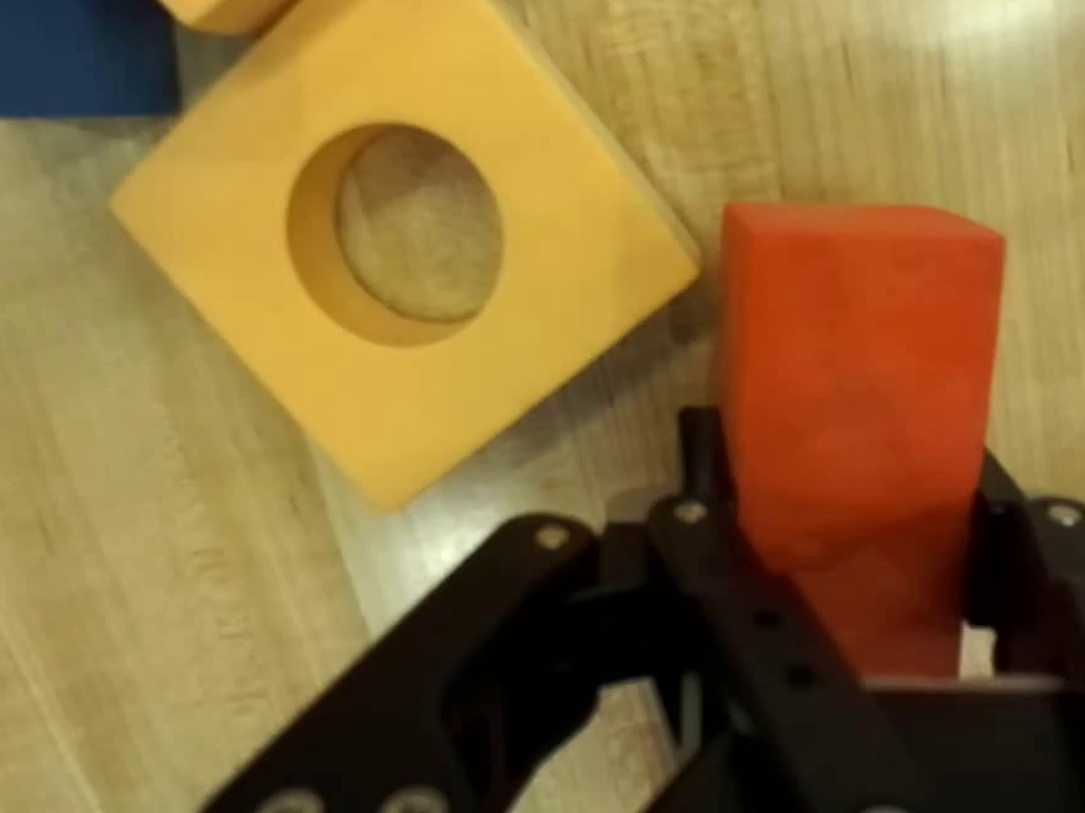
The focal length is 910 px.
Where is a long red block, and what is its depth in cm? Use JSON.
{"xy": [864, 286], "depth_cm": 13.1}
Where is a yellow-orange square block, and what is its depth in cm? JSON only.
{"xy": [397, 48], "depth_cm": 14.7}
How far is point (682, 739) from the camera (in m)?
0.110
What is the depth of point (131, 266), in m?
0.182
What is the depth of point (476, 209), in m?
0.174
